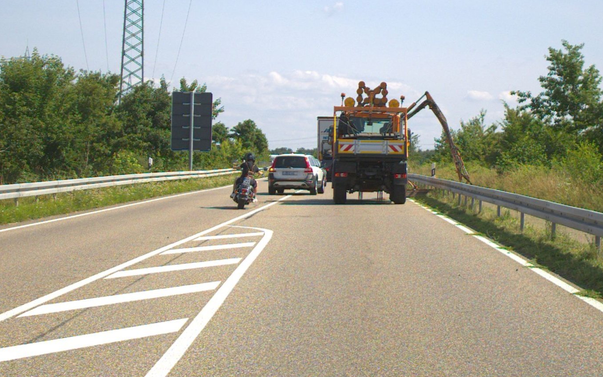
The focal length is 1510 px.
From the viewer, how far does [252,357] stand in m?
11.3

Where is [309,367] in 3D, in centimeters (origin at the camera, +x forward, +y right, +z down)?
(1075, 6, 126)

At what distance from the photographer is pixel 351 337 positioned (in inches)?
490

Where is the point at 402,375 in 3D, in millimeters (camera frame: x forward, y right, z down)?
(10469, 699, 1280)

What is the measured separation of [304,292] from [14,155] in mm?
49964

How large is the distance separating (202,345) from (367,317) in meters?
2.51

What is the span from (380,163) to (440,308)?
31281 mm

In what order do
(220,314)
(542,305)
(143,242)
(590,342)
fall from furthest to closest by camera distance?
(143,242) → (542,305) → (220,314) → (590,342)

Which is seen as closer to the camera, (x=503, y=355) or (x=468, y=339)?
(x=503, y=355)

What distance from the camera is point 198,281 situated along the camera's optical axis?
17487 millimetres

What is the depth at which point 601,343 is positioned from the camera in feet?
40.1

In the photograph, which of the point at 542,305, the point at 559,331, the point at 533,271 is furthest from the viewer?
the point at 533,271

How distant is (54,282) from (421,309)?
15.7 feet

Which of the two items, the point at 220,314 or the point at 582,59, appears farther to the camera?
the point at 582,59

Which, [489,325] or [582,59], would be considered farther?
[582,59]

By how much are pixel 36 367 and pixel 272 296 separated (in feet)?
17.7

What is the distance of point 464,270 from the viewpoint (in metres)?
19.3

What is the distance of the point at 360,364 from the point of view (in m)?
10.9

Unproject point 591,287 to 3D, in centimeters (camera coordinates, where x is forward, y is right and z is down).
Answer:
(1725, 331, 112)

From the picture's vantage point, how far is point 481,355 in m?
11.4

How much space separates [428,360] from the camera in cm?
1122

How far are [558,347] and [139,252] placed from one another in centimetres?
1128

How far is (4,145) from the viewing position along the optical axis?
64.8 m
